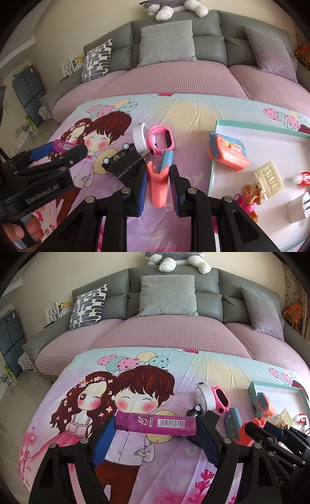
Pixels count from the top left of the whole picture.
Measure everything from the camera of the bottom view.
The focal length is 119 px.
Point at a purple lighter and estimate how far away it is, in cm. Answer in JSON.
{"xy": [155, 424], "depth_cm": 10.4}
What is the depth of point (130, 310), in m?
0.83
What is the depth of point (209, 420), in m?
0.17
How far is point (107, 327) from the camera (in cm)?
68.9
